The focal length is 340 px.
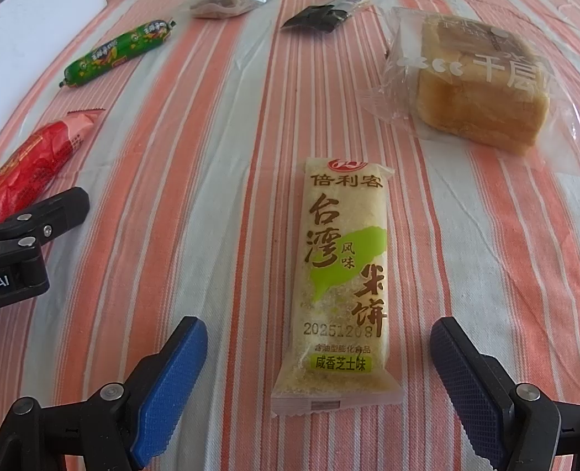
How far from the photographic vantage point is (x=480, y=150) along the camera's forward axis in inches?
6.02

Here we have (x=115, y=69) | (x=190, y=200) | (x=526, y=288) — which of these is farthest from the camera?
(x=115, y=69)

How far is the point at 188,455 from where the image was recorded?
0.321 feet

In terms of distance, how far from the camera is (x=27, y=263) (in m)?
0.101

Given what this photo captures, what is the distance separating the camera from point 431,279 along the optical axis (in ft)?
0.404

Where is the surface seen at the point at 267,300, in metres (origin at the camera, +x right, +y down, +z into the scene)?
(-0.009, 0.024, 0.125)

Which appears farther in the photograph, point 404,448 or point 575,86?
point 575,86

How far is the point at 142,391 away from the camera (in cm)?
7.3

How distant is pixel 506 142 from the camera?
14.6 cm

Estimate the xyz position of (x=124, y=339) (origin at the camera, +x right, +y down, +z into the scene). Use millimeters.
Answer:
(-67, 42, 121)

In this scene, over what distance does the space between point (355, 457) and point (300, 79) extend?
0.195m

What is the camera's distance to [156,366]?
0.084 metres

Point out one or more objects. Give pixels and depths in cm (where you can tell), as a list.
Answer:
- orange-and-white striped cloth (513,253): 12.4 cm
- clear-wrapped layered cake block (483,88)
- pale yellow rice-cracker packet (342,286): 10.7 cm

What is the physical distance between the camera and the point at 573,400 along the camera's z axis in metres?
0.088

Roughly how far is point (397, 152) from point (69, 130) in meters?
0.185

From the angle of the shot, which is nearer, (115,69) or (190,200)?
(190,200)

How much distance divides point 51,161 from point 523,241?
24.8 cm

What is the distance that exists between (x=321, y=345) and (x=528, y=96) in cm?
13.9
